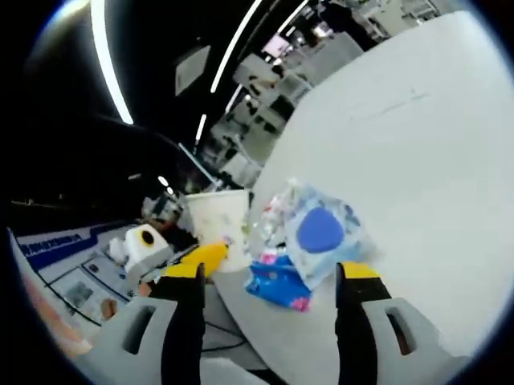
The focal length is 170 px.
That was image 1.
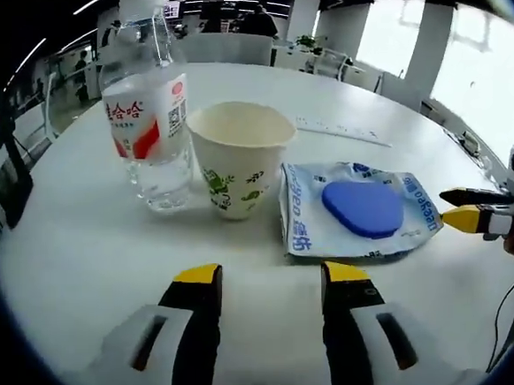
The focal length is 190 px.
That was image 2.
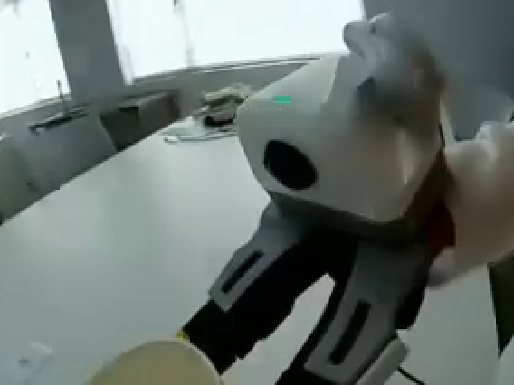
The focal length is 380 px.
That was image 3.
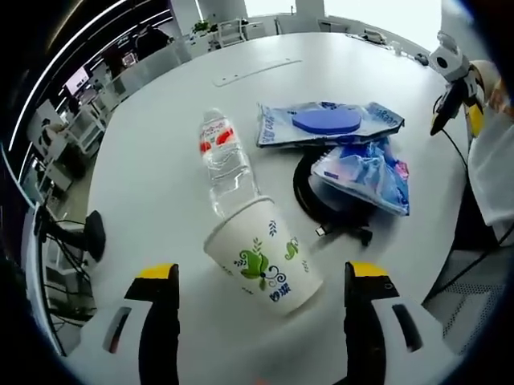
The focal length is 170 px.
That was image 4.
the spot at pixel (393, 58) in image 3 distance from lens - 0.12 metres
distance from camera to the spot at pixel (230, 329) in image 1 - 0.30 metres
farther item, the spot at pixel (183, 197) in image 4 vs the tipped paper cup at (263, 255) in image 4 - the spot at pixel (183, 197) in image 4
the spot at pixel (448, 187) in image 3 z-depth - 0.17 metres
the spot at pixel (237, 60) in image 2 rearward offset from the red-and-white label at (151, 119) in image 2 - 0.65 metres
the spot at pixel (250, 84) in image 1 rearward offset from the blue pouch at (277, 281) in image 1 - 2.80 metres
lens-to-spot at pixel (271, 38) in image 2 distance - 0.68 metres
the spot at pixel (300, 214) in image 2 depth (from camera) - 0.16 metres
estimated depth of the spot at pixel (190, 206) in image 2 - 0.16 metres
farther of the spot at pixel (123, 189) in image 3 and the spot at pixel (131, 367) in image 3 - the spot at pixel (123, 189) in image 3
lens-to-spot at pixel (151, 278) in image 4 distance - 0.07 metres
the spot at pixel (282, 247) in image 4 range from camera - 0.11 metres
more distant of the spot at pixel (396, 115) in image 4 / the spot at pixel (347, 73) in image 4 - the spot at pixel (347, 73) in image 4
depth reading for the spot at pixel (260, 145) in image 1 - 4.47 metres
